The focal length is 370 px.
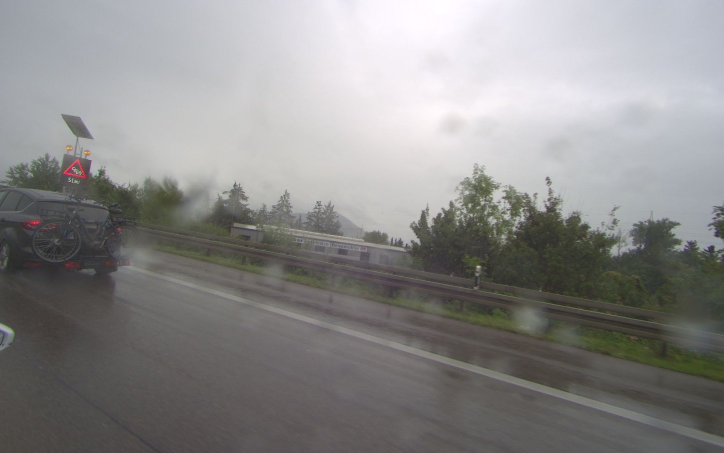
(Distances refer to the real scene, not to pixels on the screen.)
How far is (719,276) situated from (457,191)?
10.2 m

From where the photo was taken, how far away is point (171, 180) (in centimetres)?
3911

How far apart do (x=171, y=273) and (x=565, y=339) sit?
317 inches

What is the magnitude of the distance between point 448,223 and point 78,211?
16959 millimetres

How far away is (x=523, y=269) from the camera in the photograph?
1450cm

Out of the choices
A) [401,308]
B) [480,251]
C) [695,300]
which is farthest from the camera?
[480,251]

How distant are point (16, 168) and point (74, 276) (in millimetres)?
41147

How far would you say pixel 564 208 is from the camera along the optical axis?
1498 cm

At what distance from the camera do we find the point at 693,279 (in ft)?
47.0

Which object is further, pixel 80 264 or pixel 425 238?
pixel 425 238

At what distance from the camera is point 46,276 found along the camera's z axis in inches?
235

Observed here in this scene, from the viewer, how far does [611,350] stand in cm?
717

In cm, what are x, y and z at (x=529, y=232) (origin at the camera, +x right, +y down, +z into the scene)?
(687, -16, 1534)

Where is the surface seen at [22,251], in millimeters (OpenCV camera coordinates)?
(-5377, 231, 5871)

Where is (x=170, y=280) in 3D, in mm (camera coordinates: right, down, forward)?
(-3745, 816, 7208)

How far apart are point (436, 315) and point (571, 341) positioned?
278 centimetres

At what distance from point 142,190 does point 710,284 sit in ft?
134

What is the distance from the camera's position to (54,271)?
19.8ft

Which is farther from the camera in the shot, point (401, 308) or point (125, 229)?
point (401, 308)

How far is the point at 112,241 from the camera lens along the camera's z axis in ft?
21.7

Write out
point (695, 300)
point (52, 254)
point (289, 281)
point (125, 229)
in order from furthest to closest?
point (695, 300) → point (289, 281) → point (125, 229) → point (52, 254)

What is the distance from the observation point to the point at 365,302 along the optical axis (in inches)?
361

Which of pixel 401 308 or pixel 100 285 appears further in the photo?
pixel 401 308
